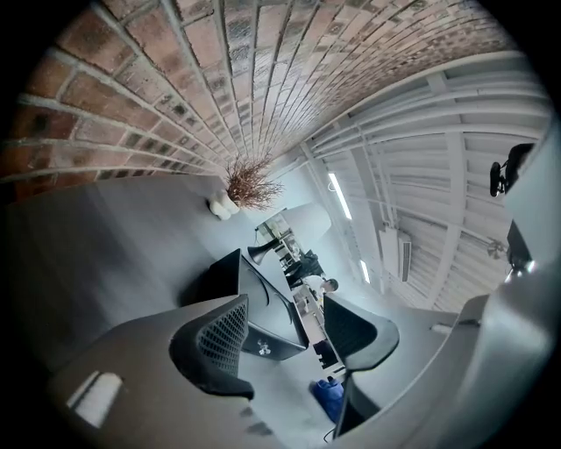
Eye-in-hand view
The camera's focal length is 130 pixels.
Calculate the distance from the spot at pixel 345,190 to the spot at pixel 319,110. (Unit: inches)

98.7

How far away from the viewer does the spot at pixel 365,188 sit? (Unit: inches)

89.6

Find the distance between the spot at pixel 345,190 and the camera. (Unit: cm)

307.0

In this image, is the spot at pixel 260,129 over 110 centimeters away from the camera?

No

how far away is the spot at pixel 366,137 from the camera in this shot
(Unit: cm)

150.5

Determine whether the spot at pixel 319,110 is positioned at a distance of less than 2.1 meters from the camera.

Yes

